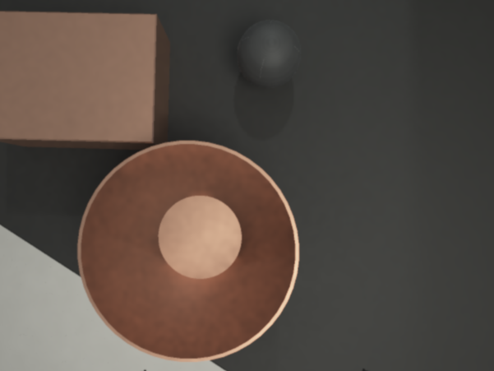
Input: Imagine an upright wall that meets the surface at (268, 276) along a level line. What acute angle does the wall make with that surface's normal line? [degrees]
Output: 64 degrees
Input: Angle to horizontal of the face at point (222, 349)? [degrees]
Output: 81 degrees
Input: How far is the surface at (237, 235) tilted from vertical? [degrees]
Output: 88 degrees
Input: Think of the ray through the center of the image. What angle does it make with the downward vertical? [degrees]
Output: 1 degree
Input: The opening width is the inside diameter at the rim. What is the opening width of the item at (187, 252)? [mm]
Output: 122 millimetres
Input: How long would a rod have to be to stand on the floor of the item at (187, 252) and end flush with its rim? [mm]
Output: 63 millimetres
